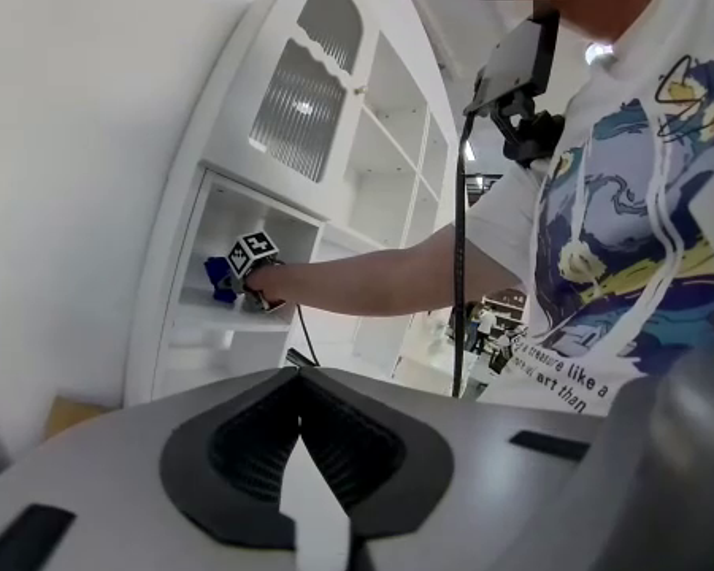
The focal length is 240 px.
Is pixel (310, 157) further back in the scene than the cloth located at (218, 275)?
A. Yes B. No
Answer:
B
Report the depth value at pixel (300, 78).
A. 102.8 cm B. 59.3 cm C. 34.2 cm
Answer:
C
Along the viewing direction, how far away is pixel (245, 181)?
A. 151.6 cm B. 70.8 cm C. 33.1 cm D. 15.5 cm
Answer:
C
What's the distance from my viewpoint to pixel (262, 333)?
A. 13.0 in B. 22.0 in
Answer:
B
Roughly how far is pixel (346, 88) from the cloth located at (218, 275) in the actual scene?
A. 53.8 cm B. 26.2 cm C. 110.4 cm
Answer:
A
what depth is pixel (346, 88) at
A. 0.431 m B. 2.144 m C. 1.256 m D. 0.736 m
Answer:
A
